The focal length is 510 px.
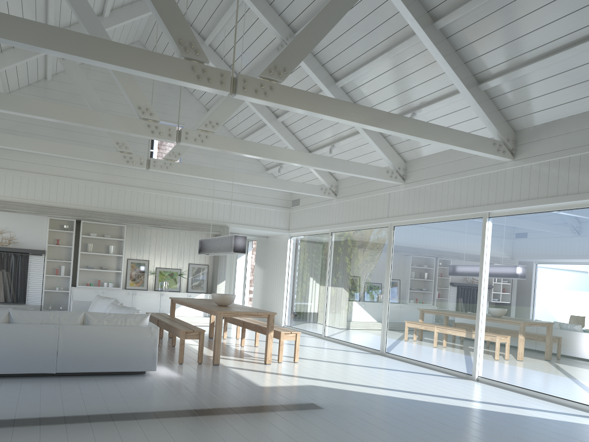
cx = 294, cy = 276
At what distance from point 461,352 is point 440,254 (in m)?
1.59

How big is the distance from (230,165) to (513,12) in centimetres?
786

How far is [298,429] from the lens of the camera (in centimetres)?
430

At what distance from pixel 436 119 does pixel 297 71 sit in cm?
264

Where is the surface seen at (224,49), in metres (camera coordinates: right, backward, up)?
(-1.25, -8.99, 4.02)

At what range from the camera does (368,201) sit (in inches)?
390

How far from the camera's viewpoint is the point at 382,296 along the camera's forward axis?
30.7 ft

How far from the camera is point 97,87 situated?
1094cm

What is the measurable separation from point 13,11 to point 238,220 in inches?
249

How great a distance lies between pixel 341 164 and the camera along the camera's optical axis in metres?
8.35

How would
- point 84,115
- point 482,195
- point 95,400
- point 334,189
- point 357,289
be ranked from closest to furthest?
point 95,400
point 84,115
point 482,195
point 357,289
point 334,189

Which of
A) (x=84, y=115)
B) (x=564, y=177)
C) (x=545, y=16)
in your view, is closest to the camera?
(x=545, y=16)

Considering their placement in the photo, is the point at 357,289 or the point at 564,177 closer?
the point at 564,177

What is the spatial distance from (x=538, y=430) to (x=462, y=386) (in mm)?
1936

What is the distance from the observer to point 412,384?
6673 millimetres

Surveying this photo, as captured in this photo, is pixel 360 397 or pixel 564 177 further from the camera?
pixel 564 177

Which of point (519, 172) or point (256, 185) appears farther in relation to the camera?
point (256, 185)

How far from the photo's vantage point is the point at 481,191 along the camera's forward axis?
24.1ft

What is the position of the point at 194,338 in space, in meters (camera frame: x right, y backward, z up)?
(-1.39, -7.00, -0.86)

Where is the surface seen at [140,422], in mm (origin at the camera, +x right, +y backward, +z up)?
(-1274, -4183, -1204)

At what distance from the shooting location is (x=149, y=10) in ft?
30.1

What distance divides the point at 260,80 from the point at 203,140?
2.30 m

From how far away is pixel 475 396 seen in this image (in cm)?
615
